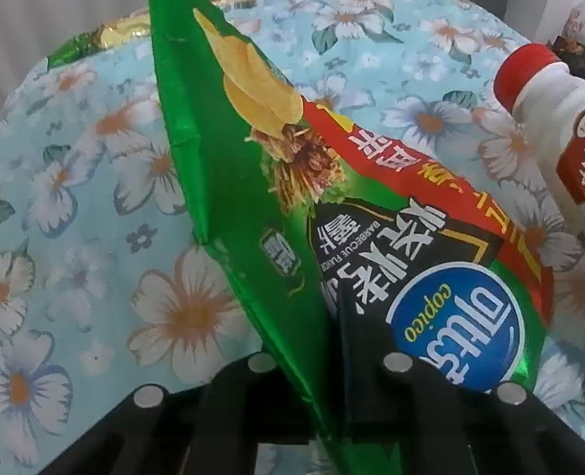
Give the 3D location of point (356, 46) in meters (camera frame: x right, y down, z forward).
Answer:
(0.049, -0.150, 0.255)

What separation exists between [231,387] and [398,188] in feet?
0.40

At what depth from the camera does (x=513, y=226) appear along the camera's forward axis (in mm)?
152

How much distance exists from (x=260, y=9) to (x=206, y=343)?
313 millimetres

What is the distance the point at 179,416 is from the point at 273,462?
6.6 centimetres

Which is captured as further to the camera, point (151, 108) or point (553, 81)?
point (151, 108)

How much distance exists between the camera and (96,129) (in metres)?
0.23

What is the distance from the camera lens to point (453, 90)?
22.3cm

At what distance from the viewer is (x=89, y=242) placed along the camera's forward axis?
0.17m

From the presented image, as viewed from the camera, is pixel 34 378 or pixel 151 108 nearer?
pixel 34 378

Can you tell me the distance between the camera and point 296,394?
0.08 meters

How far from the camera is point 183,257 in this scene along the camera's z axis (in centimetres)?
16.6

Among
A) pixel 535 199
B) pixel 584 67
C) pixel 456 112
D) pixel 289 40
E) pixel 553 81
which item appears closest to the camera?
pixel 553 81

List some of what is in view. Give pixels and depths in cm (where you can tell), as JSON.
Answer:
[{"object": "green chip bag", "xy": [275, 186]}, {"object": "floral tablecloth", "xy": [84, 192], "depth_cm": 19.4}]

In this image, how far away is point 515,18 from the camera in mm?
1116

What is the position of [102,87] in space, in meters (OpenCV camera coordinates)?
(-0.162, -0.120, 0.255)

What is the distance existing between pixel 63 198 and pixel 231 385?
0.600 ft

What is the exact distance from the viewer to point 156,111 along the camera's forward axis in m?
0.23
